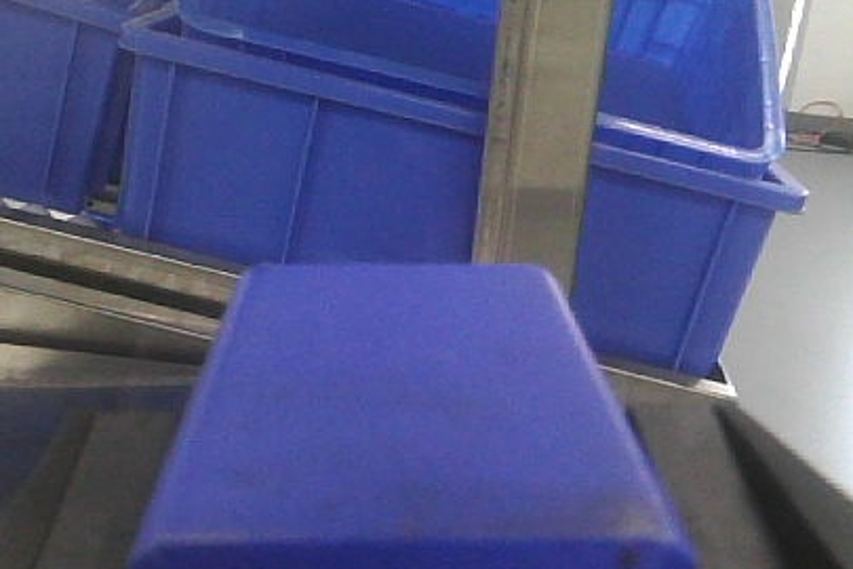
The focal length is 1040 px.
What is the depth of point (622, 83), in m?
0.981
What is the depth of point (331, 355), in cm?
10.0
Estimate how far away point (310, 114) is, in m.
0.716
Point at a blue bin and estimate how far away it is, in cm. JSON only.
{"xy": [411, 530], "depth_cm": 7.3}
